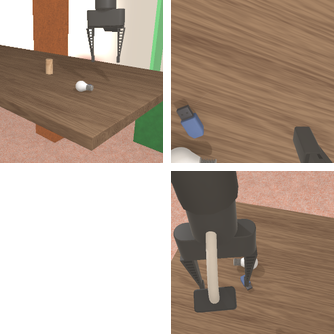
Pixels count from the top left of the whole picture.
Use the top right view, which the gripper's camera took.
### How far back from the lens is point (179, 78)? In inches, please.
Maybe 7.2 inches.

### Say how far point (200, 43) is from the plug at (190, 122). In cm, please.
Estimated: 7.5 centimeters.

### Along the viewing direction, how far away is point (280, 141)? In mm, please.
Close to 228 millimeters.

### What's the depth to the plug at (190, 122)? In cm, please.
I'd estimate 19.3 centimeters.

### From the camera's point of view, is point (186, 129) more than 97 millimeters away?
Yes

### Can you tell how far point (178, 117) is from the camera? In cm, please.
20.1 centimeters or so.

